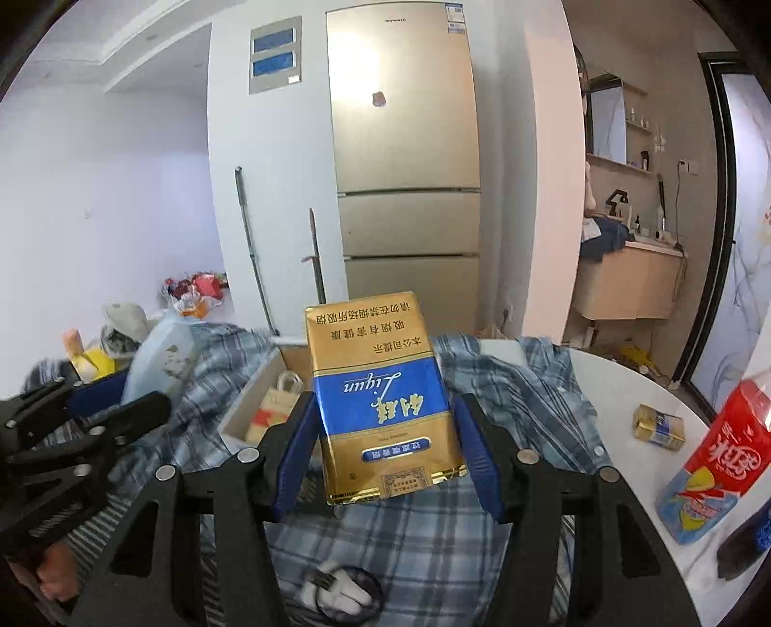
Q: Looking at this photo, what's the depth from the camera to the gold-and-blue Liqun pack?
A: 10.4 centimeters.
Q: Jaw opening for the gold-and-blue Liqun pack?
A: 5.0 centimeters.
